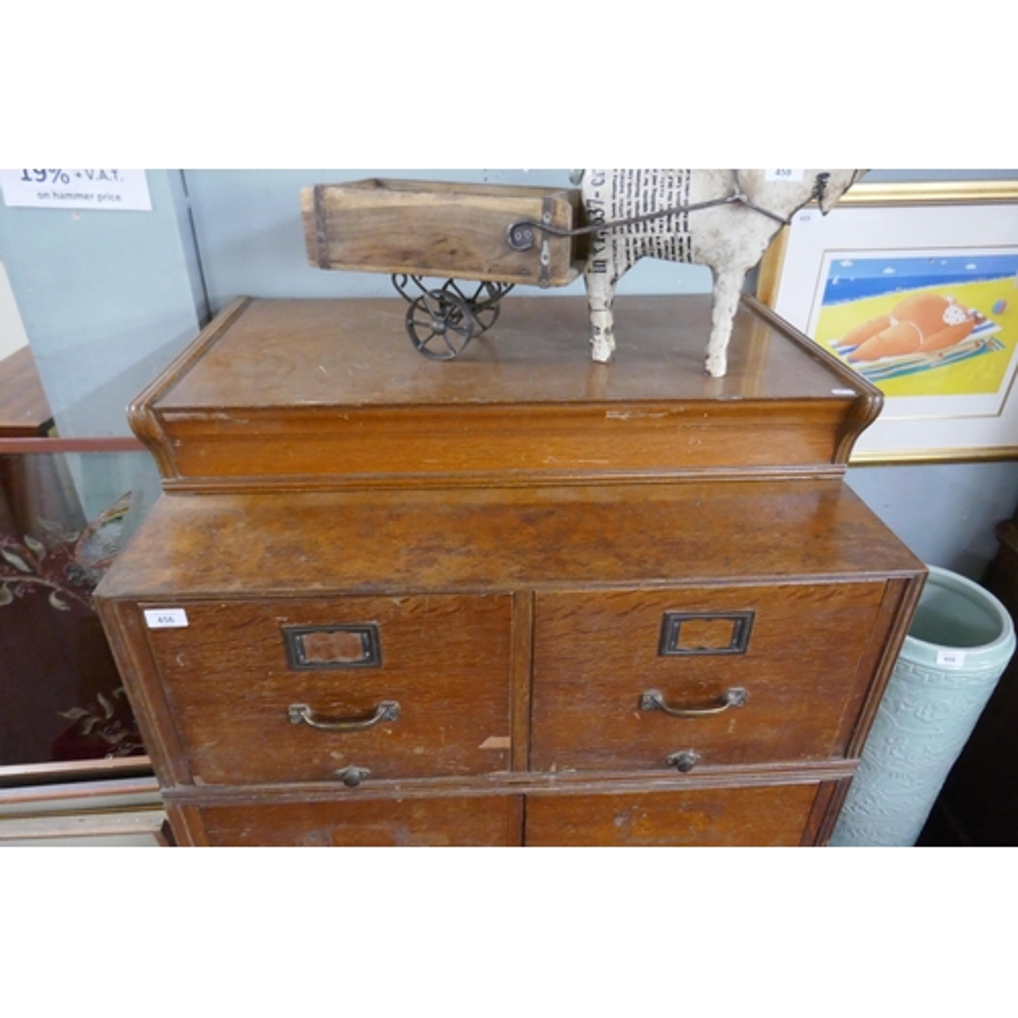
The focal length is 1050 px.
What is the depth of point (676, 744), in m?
1.10
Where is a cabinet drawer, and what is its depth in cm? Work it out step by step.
Location: (338, 683)
Edges: (163, 687), (505, 687)
Size in the image = 505 - 163 = 342 px
Physical size ≈ 33.8 cm
Depth = focal length × physical size / size in the image = 1050 × 33.8 / 342 = 103.8 cm
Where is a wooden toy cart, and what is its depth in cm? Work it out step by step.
Location: (446, 247)
Edges: (306, 235), (583, 259)
Size in the image = √((583 - 306)² + (259 - 235)²) = 278 px
Physical size ≈ 27.8 cm
Depth = focal length × physical size / size in the image = 1050 × 27.8 / 278 = 105.0 cm
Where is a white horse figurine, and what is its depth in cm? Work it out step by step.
Location: (693, 231)
Edges: (587, 265), (864, 172)
Size in the image = √((864 - 587)² + (265 - 172)²) = 292 px
Physical size ≈ 29.1 cm
Depth = focal length × physical size / size in the image = 1050 × 29.1 / 292 = 104.6 cm
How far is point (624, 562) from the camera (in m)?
1.01
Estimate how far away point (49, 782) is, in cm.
145.1
